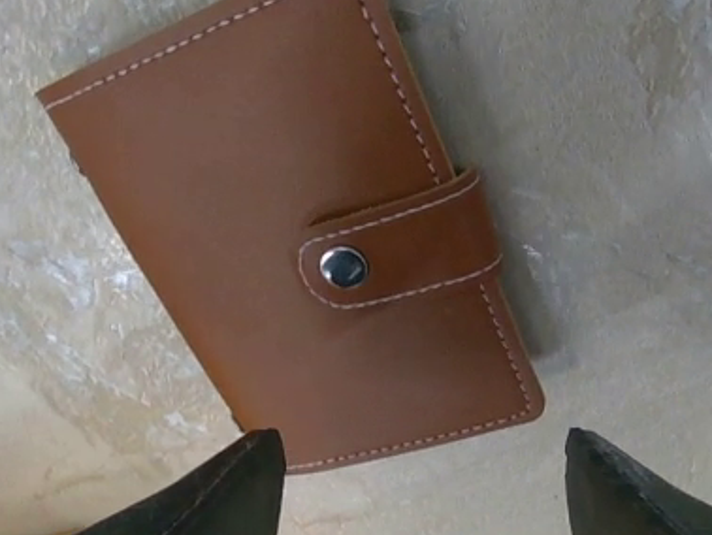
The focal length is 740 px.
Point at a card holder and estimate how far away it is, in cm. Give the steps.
Pixel: (257, 147)
Edges: (195, 16), (424, 445)
Size in the image = √((424 - 195)² + (445 - 16)²) = 486 px
Real size ≈ 10.1 cm
Depth = focal length × real size / size in the image = 740 × 10.1 / 486 = 15.4 cm
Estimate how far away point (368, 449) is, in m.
0.181
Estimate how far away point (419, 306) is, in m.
0.155
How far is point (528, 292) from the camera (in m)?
0.169
